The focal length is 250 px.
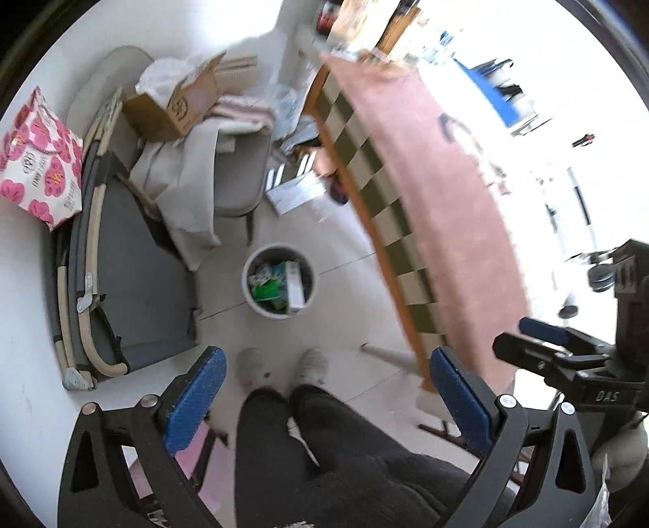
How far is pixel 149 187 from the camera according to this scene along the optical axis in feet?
1.580

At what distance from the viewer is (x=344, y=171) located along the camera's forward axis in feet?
1.917

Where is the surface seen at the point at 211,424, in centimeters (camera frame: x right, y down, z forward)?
(-47.3, 62.7, 82.6)

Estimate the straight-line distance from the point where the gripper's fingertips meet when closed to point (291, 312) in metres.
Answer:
0.618

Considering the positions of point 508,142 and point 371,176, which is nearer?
point 371,176

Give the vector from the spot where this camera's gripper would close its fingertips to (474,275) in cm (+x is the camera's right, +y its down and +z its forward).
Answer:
(29.9, -3.1, 30.1)

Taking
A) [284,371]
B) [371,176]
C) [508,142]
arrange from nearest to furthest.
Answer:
[371,176] → [508,142] → [284,371]

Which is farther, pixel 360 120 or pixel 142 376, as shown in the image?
pixel 142 376

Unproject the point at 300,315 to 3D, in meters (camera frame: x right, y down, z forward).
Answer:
(-0.098, 0.172, 1.026)

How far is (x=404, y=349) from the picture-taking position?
1.128 meters

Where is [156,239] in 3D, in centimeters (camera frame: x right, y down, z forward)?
(-45.2, -9.3, 55.6)

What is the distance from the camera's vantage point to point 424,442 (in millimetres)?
1071

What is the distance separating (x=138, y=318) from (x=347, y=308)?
0.838 m

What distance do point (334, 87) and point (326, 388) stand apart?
3.507 feet

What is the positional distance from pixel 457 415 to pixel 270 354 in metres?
0.962

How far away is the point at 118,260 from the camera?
0.355 meters

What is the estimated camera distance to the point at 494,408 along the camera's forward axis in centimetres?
6.3

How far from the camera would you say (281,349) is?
979 millimetres

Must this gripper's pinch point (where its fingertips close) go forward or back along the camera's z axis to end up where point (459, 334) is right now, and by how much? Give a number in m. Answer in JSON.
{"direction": "forward", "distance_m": 0.286}

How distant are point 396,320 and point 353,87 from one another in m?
0.991

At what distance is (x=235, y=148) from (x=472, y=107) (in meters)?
0.781

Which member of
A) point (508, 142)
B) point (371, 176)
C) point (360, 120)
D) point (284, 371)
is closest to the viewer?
point (360, 120)

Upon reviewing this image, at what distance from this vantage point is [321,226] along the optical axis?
1124mm

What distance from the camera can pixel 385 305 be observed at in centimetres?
114.1

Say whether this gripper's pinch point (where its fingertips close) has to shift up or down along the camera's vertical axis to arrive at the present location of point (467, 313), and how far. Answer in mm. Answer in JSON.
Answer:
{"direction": "down", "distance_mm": 40}

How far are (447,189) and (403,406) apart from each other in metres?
1.055

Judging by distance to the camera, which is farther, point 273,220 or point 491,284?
point 273,220
